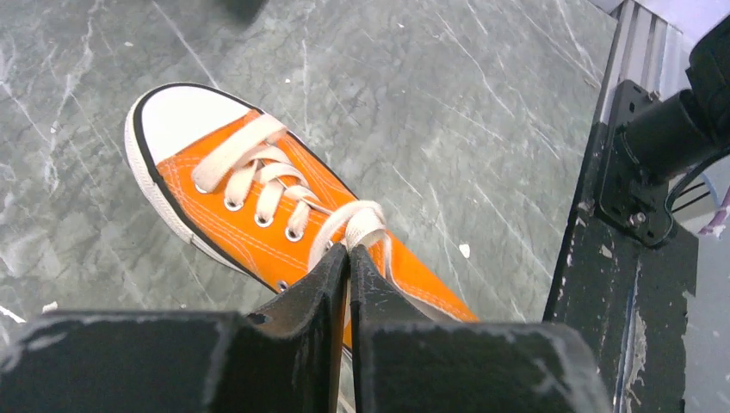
- From this vantage point, how far off is point column 56, row 107? (in metres) A rough figure will do. Number only.
= 0.22
- Say how far point column 56, row 107 is from point column 532, row 263. (in metres) A rough figure will do. Number only.
= 0.33
- Tell me if point column 633, row 202 is beyond 0.81 metres from the camera.
= No
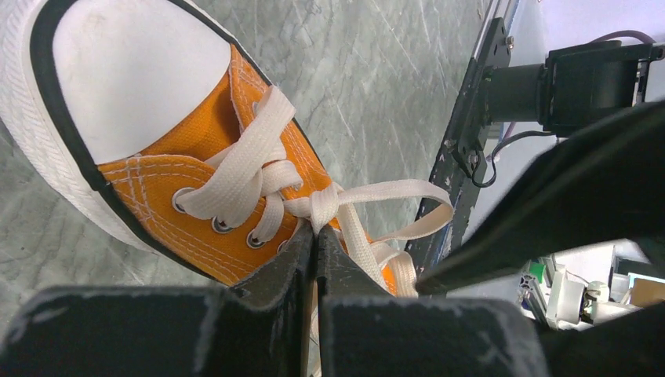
- From this vantage point, how far off is point column 85, row 212? (in metres) A rough figure will do. Number only.
= 0.11
- Say how far point column 178, row 25 is from point column 397, row 228. (in metres) A rough figure will do. Number only.
= 0.24
- Tell me if point column 310, row 255 is beyond 0.3 metres from the camera.
= No
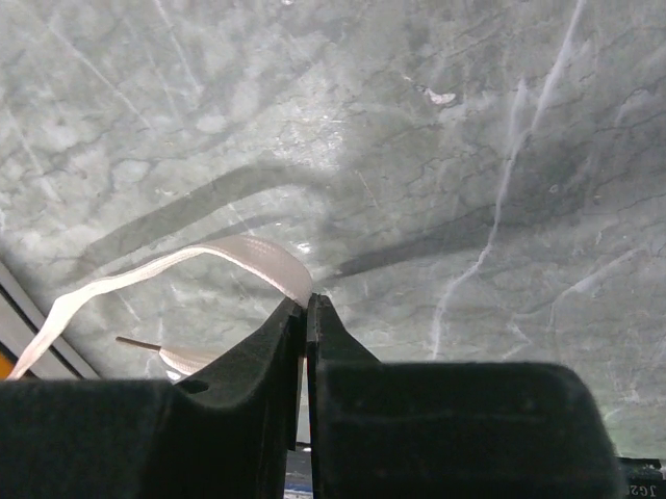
- From this vantage point, how far off is point column 603, row 252? (in metres) A rough figure will do. Number only.
= 0.12
- Say how far point column 156, row 414 is from point column 603, row 252. (in metres) A rough figure will do. Number only.
= 0.13
- Tell me if point column 156, row 414 is beyond 0.02 metres from the camera.
= Yes
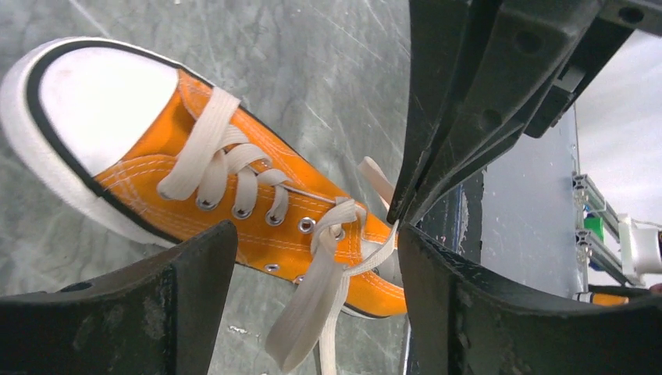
- From this vantage point, how far off is point column 58, row 149? (in metres) A rough figure will do. Number only.
= 0.12
- Say how far point column 58, row 149 is from point column 403, row 163. (in metres) A rough figure will do. Number only.
= 0.14
- Tell me if point column 291, row 231 is beyond 0.09 metres from the camera.
= Yes
